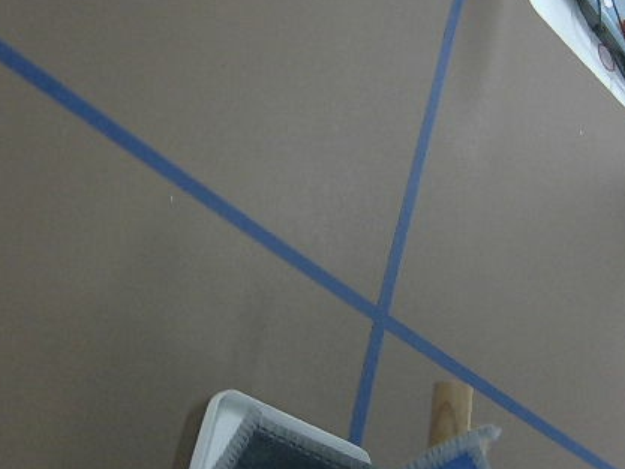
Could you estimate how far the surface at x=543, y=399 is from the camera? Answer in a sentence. That's 53.4 cm.
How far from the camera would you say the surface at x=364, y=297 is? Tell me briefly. Depth: 44.2 cm.
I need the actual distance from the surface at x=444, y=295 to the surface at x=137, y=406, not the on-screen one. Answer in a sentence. That's roughly 24.1 cm.
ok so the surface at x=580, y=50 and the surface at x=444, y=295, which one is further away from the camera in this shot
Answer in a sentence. The surface at x=580, y=50 is farther.
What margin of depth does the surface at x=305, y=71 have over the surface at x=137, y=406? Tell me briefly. Estimated 13.2 cm.
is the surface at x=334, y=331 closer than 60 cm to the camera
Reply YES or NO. YES
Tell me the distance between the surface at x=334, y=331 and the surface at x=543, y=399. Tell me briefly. Somewhere around 20.6 cm.
